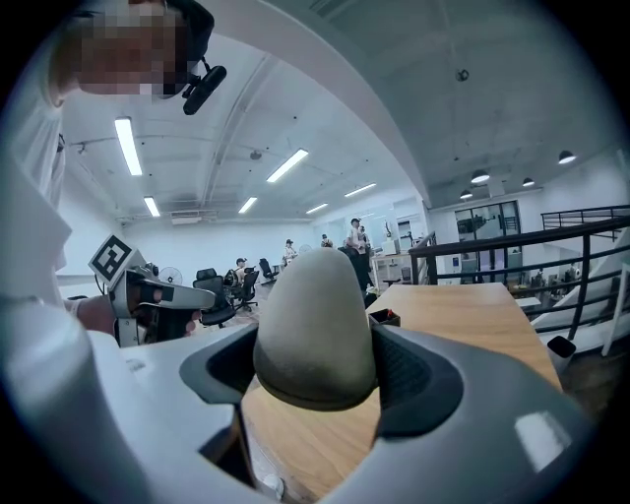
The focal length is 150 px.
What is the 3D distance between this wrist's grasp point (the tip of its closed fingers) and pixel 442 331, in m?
0.674

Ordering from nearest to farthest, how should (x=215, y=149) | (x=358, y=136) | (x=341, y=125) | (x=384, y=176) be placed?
1. (x=215, y=149)
2. (x=341, y=125)
3. (x=358, y=136)
4. (x=384, y=176)

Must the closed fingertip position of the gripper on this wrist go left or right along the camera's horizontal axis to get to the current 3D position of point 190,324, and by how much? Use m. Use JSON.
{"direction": "left", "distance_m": 0.182}

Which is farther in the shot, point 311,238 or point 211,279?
point 311,238

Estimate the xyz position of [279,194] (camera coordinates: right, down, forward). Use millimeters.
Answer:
(-1412, -2186, 5509)

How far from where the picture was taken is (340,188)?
620.1 centimetres

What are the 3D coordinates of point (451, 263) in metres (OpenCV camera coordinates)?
(6.856, 0.652, 5.945)

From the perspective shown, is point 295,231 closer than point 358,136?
No

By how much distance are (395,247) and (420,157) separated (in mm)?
3319

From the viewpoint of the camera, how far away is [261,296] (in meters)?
4.378

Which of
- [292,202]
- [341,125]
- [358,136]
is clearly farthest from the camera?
[292,202]

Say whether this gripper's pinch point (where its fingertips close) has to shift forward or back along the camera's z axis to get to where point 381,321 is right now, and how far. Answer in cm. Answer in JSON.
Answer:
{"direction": "forward", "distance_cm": 43.2}

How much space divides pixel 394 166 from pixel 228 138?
5.192 metres

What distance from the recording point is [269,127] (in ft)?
7.843

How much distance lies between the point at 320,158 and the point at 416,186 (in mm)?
2706

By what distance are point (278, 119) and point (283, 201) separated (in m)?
4.041

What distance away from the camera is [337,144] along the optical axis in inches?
133.24

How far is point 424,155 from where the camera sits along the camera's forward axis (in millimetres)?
3392

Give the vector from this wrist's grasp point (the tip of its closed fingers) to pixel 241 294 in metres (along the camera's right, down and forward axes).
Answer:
(-1.673, 0.962, 3.013)

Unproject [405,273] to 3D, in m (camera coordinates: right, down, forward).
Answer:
(2.267, 0.576, 3.405)

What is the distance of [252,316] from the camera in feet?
9.564

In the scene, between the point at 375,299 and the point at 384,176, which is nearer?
the point at 375,299

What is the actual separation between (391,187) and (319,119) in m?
3.875

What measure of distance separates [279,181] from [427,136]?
4.503m

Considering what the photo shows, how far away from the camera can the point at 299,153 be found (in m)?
2.320

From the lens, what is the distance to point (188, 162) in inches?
94.32

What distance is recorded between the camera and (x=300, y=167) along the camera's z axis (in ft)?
13.541
